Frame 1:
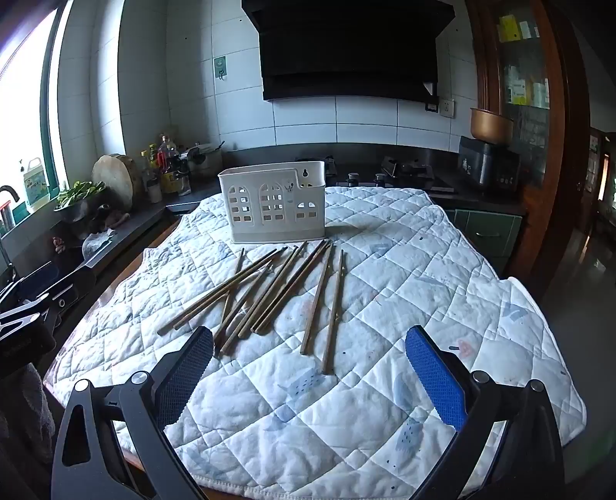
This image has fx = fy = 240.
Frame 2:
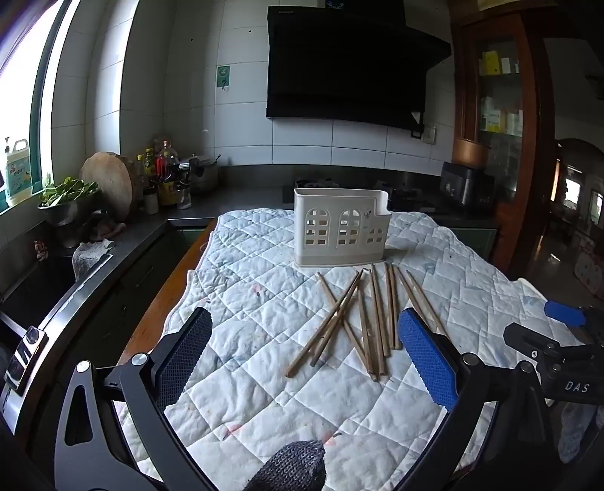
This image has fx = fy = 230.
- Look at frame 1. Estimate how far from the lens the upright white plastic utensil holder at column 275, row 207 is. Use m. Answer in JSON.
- {"estimate_m": 0.423}
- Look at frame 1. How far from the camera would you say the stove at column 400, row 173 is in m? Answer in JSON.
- {"estimate_m": 0.916}
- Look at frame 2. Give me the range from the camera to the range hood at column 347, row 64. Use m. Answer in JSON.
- {"estimate_m": 0.925}
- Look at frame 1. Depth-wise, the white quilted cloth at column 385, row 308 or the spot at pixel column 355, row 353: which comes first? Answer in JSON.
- {"estimate": "spot at pixel column 355, row 353"}
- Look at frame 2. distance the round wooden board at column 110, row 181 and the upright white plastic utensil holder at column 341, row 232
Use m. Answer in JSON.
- {"estimate_m": 0.841}
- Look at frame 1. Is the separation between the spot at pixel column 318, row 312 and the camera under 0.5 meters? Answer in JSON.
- {"estimate": true}
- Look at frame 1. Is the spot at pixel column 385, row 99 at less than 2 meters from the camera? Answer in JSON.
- {"estimate": true}
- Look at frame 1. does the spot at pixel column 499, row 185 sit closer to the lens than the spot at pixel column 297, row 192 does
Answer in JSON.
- {"estimate": false}
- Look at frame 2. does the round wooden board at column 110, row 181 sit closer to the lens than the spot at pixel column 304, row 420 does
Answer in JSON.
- {"estimate": false}
